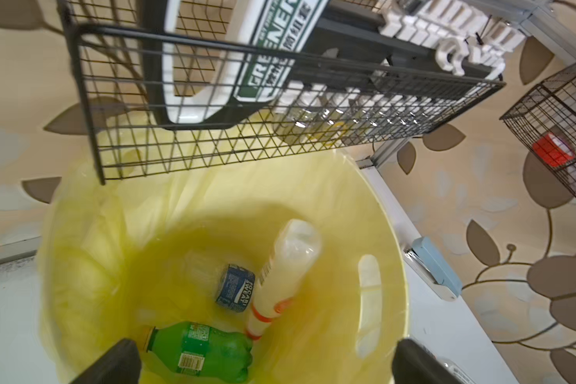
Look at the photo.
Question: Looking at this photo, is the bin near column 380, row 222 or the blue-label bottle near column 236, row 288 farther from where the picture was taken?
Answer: the blue-label bottle

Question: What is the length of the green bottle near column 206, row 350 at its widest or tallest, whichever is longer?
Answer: 5.3 inches

